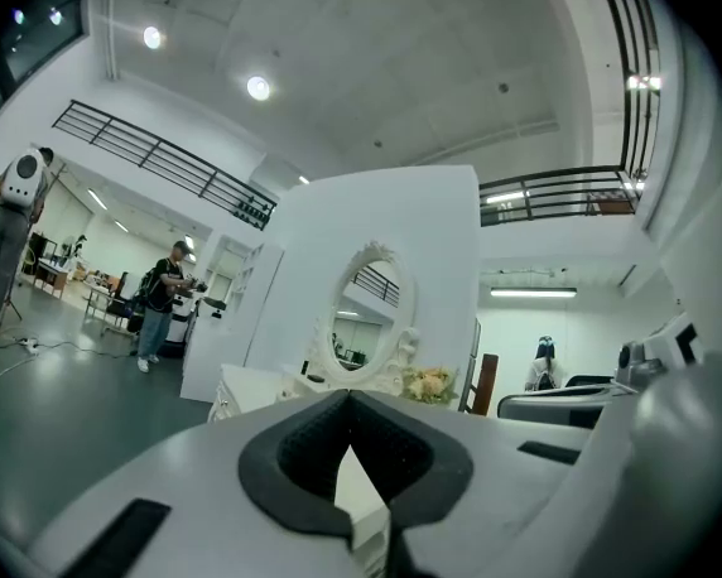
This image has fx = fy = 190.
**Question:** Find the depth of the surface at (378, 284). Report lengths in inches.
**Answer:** roughly 38 inches

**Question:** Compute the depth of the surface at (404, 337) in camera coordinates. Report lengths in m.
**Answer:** roughly 0.68 meters

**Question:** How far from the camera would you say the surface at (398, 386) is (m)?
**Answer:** roughly 0.61 meters

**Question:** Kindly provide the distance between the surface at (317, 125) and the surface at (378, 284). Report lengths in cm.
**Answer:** roughly 484 centimeters

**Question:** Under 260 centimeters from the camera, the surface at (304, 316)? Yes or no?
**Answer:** yes

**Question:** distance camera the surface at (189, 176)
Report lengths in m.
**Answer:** roughly 2.57 meters

